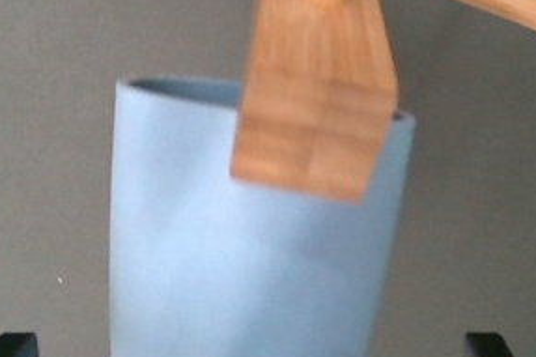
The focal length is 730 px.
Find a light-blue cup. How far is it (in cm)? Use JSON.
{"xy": [245, 286], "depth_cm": 16.1}
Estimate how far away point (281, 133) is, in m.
0.120
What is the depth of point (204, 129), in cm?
15.6
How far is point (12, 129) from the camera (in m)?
0.530
